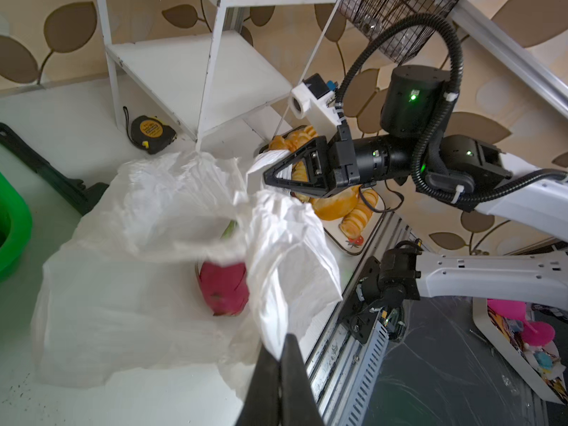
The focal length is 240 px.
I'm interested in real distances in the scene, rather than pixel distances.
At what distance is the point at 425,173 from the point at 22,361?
525 millimetres

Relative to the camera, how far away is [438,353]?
1.818 ft

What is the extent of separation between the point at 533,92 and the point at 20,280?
90.7 centimetres

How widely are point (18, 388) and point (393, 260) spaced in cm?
55.9

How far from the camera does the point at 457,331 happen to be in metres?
0.61

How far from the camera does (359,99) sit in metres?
0.66

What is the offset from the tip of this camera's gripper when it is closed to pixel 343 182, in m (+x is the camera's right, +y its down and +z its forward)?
(0.067, -0.083, 0.169)

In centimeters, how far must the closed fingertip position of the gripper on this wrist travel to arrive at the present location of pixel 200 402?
33.3

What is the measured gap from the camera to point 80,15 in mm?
458

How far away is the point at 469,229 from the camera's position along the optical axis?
2.164 ft

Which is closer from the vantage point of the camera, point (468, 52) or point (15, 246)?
point (15, 246)

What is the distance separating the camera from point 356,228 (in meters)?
0.60

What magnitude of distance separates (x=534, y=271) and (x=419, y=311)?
29.8 centimetres

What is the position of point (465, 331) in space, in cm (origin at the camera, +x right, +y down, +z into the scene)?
(47.6, 28.9, 62.8)

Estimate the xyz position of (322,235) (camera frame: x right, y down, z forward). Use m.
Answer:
(0.019, 0.010, 0.119)

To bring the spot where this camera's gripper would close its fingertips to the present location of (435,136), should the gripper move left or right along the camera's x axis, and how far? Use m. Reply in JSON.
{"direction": "right", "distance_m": 0.172}

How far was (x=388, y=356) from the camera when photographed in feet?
1.63

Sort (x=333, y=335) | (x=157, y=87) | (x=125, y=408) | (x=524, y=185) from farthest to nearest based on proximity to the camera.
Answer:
(x=333, y=335) → (x=157, y=87) → (x=125, y=408) → (x=524, y=185)

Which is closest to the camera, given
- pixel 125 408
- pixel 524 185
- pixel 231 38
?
pixel 524 185

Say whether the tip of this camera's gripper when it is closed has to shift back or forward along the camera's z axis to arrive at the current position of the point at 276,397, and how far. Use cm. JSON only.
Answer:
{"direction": "back", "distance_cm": 3.0}

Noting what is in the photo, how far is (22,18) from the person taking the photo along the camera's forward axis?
1.321ft

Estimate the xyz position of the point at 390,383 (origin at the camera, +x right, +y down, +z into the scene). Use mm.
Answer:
(209, 313, 468)

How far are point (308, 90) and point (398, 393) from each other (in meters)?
0.54

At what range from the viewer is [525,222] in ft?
0.91

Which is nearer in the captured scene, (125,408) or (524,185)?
(524,185)

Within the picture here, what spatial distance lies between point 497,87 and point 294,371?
0.67 meters

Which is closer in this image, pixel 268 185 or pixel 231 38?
pixel 268 185
